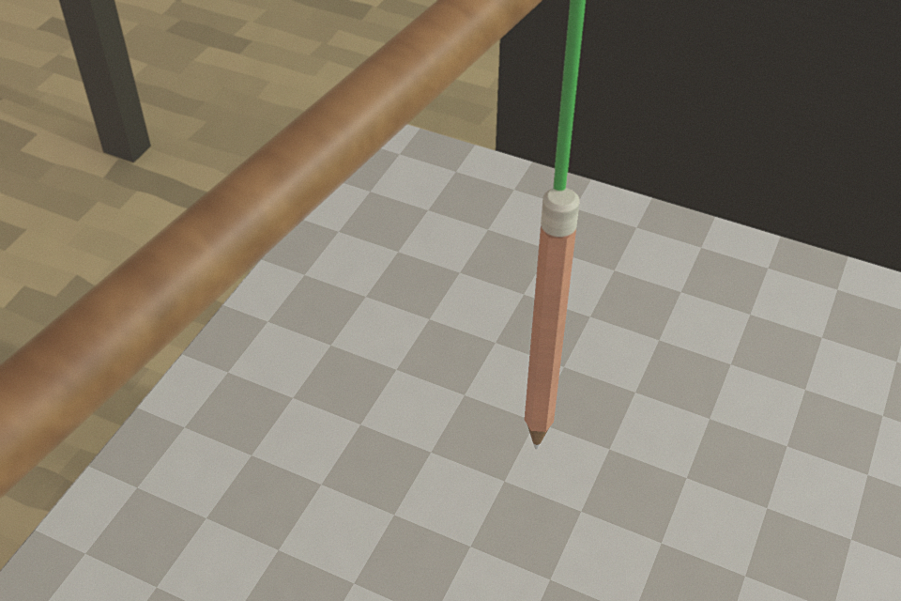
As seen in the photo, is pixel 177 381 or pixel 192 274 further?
pixel 177 381

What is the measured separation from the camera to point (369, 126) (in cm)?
14.9

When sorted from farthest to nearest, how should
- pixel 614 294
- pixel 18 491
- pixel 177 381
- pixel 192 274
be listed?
pixel 18 491 → pixel 614 294 → pixel 177 381 → pixel 192 274

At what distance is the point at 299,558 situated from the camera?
1.820ft

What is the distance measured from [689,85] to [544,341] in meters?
0.756

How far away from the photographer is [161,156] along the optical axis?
2.126 meters

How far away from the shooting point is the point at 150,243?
0.131 metres

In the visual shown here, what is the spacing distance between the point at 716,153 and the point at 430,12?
0.880 metres

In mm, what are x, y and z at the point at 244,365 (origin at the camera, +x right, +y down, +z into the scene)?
(-119, 38, 640)

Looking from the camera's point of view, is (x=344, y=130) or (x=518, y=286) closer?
(x=344, y=130)

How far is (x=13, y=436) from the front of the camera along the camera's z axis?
0.377 feet

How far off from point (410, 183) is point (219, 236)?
2.037ft

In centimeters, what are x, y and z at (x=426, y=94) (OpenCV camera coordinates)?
(-0.3, -2.9, 15.7)

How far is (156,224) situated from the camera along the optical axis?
1994 mm

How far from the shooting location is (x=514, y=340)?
2.144ft

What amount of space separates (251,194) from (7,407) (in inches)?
1.53

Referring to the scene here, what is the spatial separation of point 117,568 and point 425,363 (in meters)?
0.201

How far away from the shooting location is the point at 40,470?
1.632 m

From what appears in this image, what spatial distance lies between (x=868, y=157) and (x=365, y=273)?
488 mm

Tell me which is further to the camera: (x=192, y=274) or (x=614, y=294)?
(x=614, y=294)

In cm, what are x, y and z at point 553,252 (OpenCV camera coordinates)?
(2.2, -1.1, 24.0)

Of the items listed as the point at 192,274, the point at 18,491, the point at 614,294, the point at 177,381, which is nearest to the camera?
the point at 192,274

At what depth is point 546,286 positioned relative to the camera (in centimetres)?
24.8
